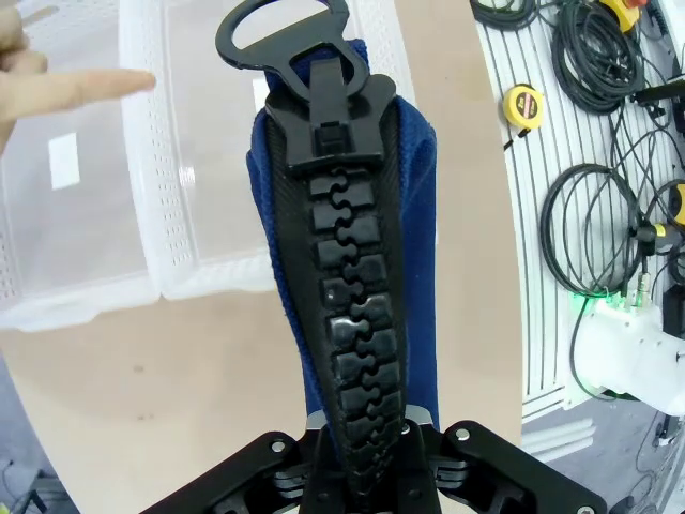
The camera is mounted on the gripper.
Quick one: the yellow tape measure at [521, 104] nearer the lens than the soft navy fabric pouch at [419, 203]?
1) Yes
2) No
2)
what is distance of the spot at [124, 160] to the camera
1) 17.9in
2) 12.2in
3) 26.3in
2)
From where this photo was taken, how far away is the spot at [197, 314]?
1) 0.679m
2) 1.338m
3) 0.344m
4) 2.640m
3)
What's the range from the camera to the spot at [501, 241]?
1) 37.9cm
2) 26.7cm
1)
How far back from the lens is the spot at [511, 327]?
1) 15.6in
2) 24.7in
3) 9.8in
1)
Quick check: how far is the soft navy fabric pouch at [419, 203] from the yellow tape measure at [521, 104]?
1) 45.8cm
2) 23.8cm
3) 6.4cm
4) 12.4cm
1)
